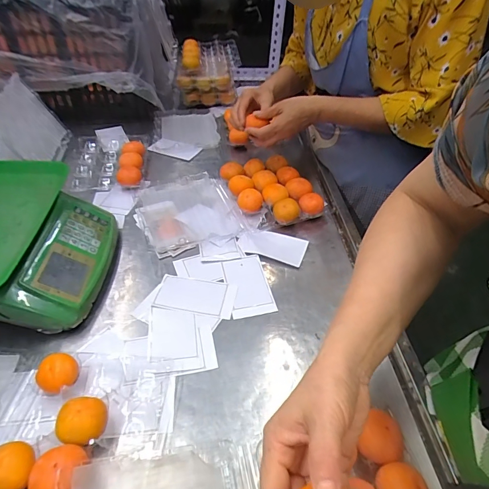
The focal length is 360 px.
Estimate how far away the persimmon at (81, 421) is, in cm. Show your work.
Edges: (55, 421), (107, 421)
Actual span ≈ 5.8 cm
Span in the image = 107 − 55 = 52 px
Distance = focal length × actual span / span in the image = 360 × 5.8 / 52 = 40.2 cm
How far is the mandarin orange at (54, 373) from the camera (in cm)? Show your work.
Edges: (35, 373), (79, 373)
Actual span ≈ 5.3 cm
Span in the image = 79 − 35 = 44 px
Distance = focal length × actual span / span in the image = 360 × 5.3 / 44 = 43.4 cm
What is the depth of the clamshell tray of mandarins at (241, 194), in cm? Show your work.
Edges: (139, 225), (307, 179)
Actual span ≈ 34.6 cm
Span in the image = √((307 − 139)² + (225 − 179)²) = 174 px
Distance = focal length × actual span / span in the image = 360 × 34.6 / 174 = 71.6 cm
